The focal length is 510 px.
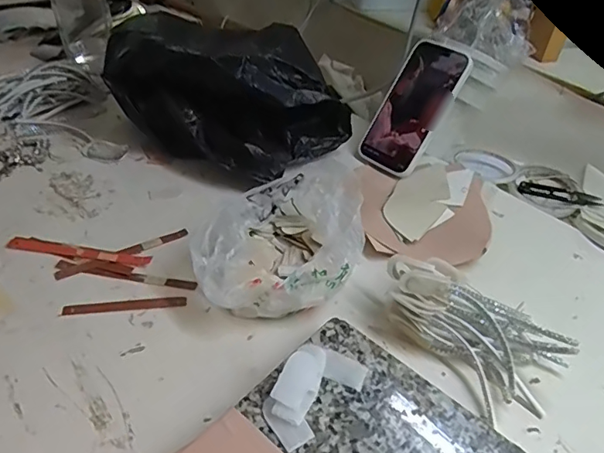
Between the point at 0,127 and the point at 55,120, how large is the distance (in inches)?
2.60

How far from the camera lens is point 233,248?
1.549 ft

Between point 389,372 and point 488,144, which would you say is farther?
point 488,144

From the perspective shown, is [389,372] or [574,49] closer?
[389,372]

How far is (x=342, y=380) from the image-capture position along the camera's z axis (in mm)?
401

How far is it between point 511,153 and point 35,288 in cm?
61.4

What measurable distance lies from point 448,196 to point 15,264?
0.47 m

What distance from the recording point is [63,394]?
15.93 inches

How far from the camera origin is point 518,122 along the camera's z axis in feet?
2.31

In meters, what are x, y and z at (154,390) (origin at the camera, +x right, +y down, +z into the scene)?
(-0.119, 0.133, 0.413)

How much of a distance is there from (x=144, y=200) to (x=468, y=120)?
17.79 inches

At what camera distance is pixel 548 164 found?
2.288ft

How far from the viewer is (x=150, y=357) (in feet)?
1.43

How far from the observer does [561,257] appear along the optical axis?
0.56m

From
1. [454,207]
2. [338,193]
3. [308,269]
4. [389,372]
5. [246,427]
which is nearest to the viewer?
[246,427]

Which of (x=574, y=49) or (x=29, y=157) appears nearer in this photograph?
(x=29, y=157)

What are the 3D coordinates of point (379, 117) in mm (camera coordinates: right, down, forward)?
(101, -142, 669)

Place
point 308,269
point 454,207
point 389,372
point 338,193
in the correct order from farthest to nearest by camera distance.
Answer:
point 454,207, point 338,193, point 308,269, point 389,372

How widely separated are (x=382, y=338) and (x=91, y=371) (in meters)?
0.25

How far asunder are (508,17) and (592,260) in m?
0.32

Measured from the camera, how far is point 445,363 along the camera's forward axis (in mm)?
454

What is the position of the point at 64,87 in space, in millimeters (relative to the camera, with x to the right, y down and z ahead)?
(-333, -195, 717)

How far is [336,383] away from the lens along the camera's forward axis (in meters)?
0.40
